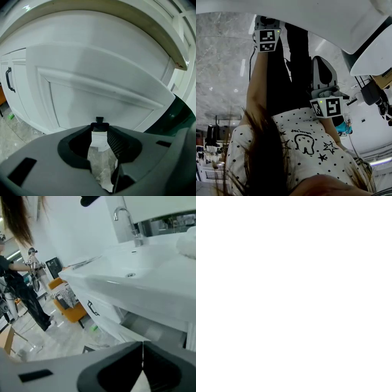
How far from the camera would you say the faucet at (138, 240) is? 554 millimeters
How far does the camera sit from point (171, 247)? 370 millimeters
Please report the distance between the lens and point (149, 334). 341 millimeters
Pick the farther one: point (149, 207) or point (111, 245). point (111, 245)
Am I right that point (187, 234) is closer to the camera than point (107, 299), or not? Reply YES or NO. YES
